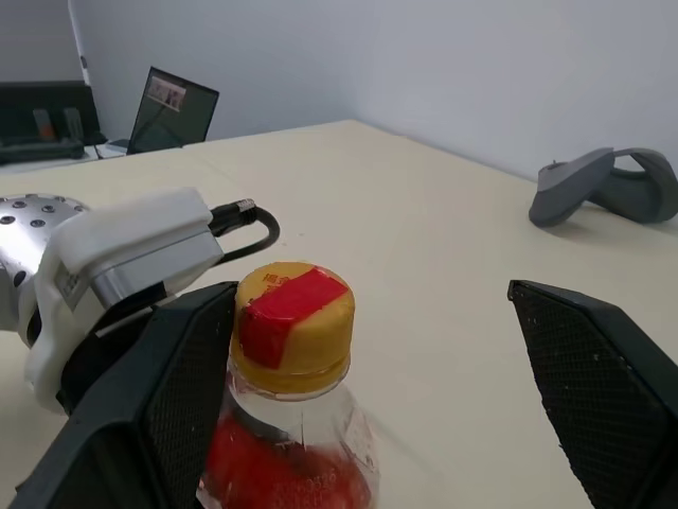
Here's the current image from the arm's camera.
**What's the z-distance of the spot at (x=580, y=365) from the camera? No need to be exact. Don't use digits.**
Seventy-five millimetres.

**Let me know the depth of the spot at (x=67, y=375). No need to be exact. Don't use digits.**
One hundred fifty-three millimetres.

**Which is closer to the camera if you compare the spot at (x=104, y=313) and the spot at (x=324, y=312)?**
The spot at (x=324, y=312).

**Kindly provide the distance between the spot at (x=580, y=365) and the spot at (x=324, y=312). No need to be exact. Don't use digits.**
Fifty-one millimetres.

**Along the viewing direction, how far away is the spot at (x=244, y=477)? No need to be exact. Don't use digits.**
One hundred thirteen millimetres.

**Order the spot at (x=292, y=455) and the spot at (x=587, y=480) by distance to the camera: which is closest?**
The spot at (x=587, y=480).

